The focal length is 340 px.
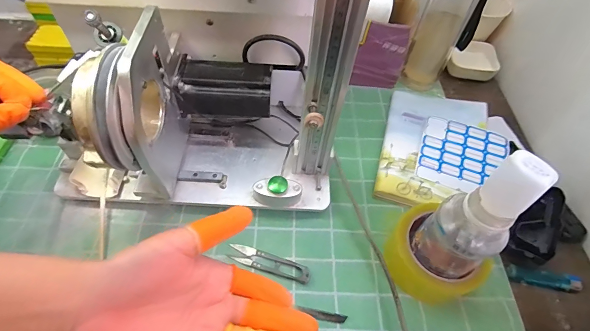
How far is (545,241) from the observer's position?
414mm

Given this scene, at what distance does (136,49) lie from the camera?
284 millimetres

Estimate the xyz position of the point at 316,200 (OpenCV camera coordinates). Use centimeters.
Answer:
(2.7, 4.4, 42.9)

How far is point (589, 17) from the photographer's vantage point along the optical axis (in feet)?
1.499

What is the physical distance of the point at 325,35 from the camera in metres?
0.276

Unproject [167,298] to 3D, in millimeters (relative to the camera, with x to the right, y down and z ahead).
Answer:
(-77, 81, 201)

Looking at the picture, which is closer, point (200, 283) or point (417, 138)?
point (200, 283)

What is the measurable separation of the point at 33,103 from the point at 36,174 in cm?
19.3

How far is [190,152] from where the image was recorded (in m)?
0.454

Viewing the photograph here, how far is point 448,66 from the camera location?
589 mm

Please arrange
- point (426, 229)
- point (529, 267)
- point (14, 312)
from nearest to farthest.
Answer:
point (14, 312) < point (426, 229) < point (529, 267)

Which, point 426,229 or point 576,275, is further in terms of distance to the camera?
point 576,275

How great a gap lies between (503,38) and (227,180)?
53.9 cm

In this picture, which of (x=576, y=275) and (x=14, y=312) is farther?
(x=576, y=275)

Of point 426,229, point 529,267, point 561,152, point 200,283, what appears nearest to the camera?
point 200,283

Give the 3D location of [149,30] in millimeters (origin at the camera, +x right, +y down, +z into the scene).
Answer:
(-135, -125, 306)

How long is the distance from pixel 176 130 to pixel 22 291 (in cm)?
26.2

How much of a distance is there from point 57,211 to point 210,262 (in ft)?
1.038

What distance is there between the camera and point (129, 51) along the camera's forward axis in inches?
10.96

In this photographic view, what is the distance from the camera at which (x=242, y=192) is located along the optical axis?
16.70 inches

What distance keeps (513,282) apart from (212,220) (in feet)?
1.243

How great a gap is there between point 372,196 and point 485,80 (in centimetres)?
32.6

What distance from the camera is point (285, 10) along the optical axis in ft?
1.144
